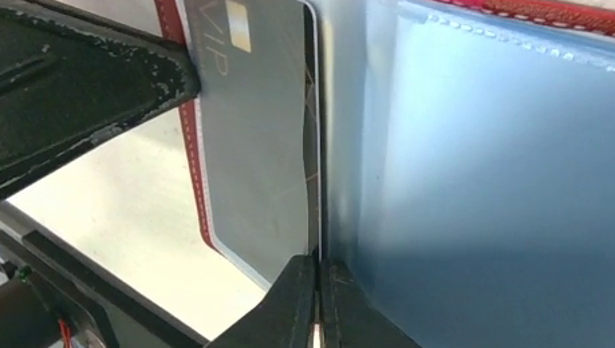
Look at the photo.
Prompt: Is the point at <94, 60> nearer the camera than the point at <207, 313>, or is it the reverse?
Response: point at <94, 60>

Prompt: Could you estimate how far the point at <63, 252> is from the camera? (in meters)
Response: 0.411

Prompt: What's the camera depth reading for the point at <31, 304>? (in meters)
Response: 0.448

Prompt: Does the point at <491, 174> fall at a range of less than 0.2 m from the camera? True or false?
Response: true

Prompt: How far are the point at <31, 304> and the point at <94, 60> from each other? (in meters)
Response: 0.360

